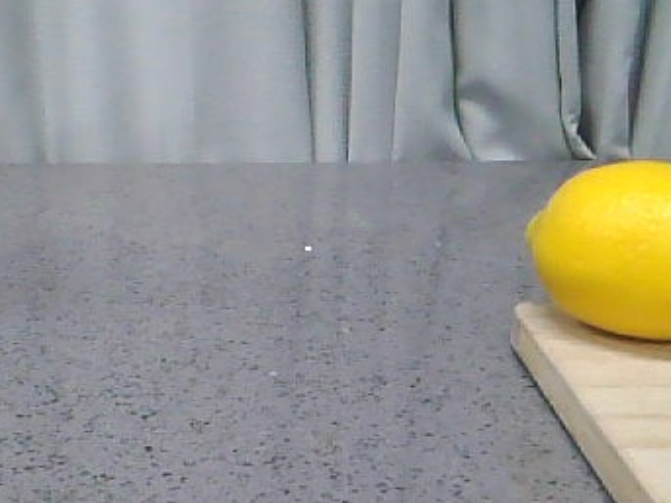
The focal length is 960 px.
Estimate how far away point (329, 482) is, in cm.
30.5
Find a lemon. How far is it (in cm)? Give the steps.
Pixel: (664, 251)
Endpoints: (664, 163), (664, 339)
Size in the image = 339 - 163 = 176 px
True size: about 6.3 cm
Distance = focal length * true size / size in the image = 960 * 6.3 / 176 = 34.4 cm
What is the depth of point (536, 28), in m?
0.666
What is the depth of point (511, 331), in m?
0.418
